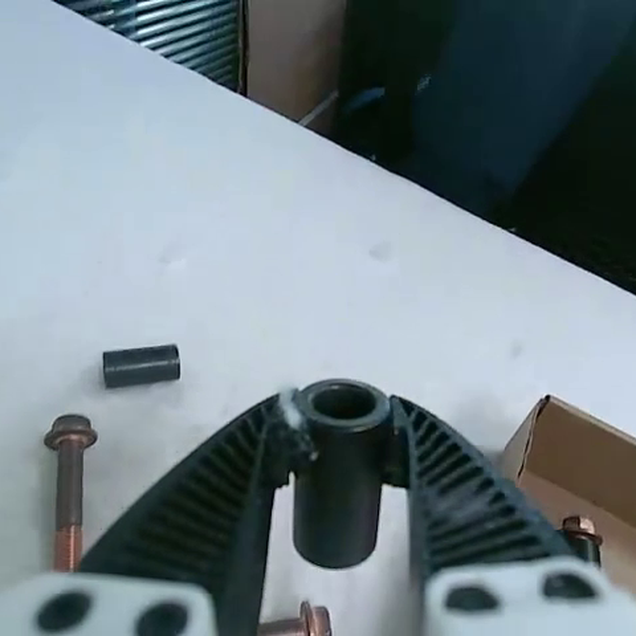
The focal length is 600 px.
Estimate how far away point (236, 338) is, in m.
0.33
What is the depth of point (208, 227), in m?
0.39
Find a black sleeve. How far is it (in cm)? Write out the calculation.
Position in the image: (333, 478)
Edges: (344, 379), (348, 567)
Apparent span = sqrt((348 - 344)^2 + (567 - 379)^2) = 188 px
True span: about 4.2 cm
Distance from the camera = focal length * true span / apparent span = 600 * 4.2 / 188 = 13.4 cm
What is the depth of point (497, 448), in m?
0.33
